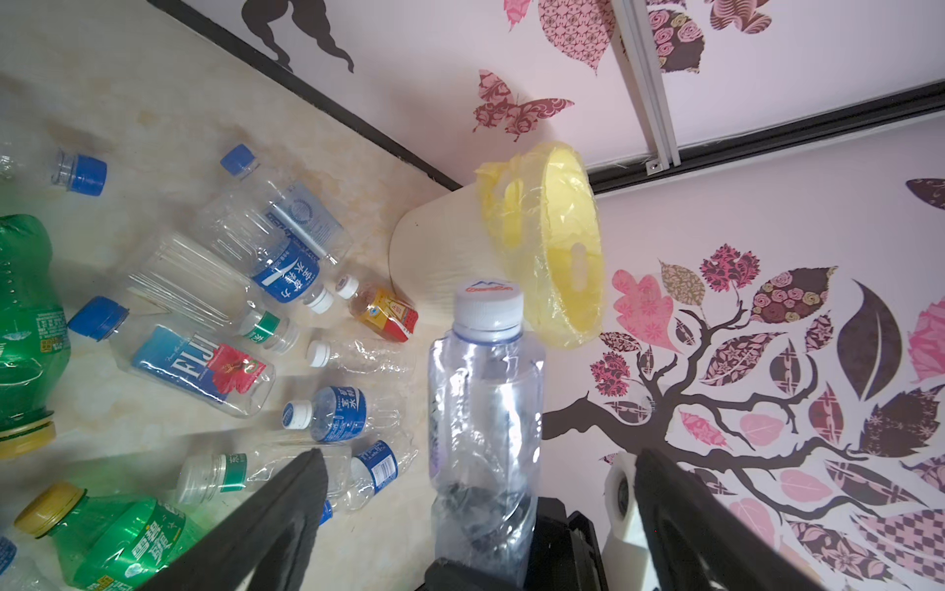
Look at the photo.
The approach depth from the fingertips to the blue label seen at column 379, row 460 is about 0.25 meters.
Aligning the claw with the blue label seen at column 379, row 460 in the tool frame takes 0.14 meters left and 0.33 meters down.
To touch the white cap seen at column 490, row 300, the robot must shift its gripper 0.01 meters right, 0.02 meters up and 0.06 meters forward.
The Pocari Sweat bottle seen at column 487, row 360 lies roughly 0.05 meters from the fingertips.
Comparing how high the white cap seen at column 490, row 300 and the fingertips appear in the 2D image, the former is higher.
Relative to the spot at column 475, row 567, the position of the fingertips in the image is higher.
